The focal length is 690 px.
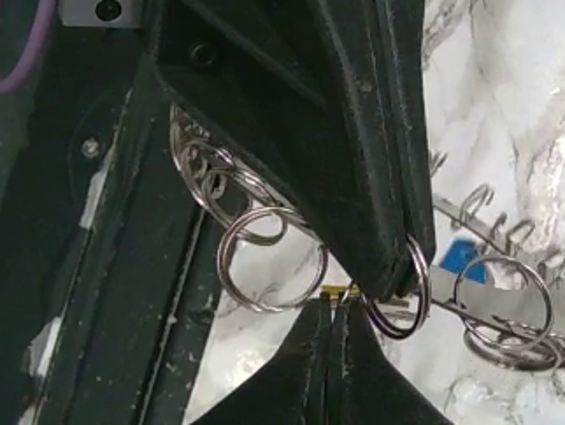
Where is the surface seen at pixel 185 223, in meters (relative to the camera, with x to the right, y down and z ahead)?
(-0.059, 0.007, 0.435)

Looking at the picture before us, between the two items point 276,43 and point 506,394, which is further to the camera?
point 506,394

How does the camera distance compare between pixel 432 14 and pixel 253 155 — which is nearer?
pixel 253 155

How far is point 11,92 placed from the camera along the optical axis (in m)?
0.466

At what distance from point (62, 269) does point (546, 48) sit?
325 mm

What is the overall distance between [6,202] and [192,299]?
0.136 meters

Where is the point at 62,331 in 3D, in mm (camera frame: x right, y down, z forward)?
(-135, 74, 444)

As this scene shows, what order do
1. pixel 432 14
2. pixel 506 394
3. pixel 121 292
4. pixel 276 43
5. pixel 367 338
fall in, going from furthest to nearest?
pixel 121 292
pixel 432 14
pixel 506 394
pixel 276 43
pixel 367 338

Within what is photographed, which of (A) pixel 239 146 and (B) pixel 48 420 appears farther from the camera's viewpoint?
(B) pixel 48 420

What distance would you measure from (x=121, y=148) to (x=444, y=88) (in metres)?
0.203

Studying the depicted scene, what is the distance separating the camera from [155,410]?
43.0 cm

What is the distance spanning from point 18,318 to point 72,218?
0.071 meters

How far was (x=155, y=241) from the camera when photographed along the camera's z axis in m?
0.437

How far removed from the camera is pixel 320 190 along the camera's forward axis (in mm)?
138

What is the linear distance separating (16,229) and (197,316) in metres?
0.130

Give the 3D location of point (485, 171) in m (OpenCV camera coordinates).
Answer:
(0.119, -0.024, 0.394)

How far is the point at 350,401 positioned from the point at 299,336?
1.22 inches

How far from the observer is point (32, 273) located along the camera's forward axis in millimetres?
451

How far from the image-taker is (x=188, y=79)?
16.2cm

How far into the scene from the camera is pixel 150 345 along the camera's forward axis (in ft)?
1.421

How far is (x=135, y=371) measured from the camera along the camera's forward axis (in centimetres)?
43.3

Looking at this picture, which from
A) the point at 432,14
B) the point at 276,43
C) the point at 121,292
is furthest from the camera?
the point at 121,292

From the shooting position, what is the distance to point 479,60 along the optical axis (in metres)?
0.401
